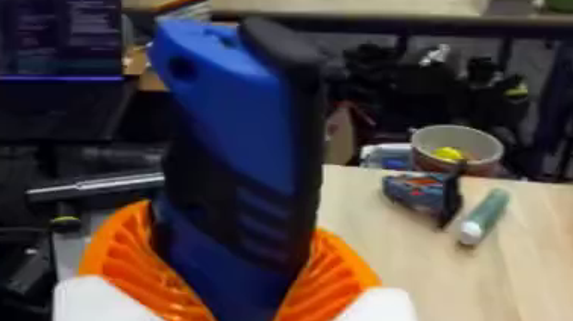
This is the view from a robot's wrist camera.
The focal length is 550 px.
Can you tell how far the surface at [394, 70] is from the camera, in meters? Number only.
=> 2.723
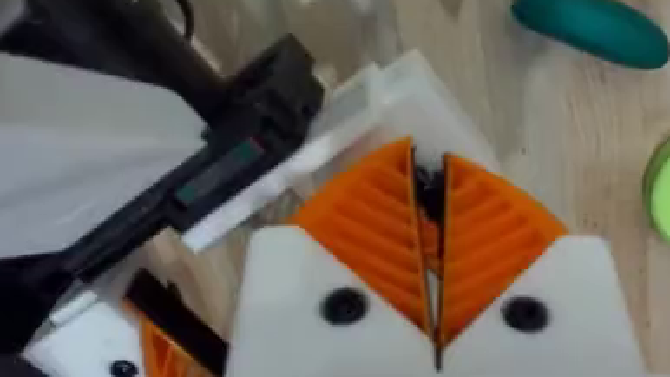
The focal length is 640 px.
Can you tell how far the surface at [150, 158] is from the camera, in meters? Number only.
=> 0.172
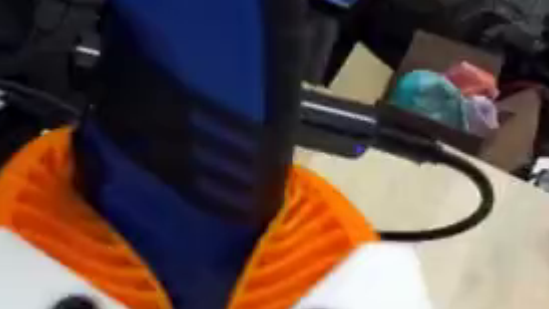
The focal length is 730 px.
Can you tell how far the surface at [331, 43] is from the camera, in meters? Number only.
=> 1.423
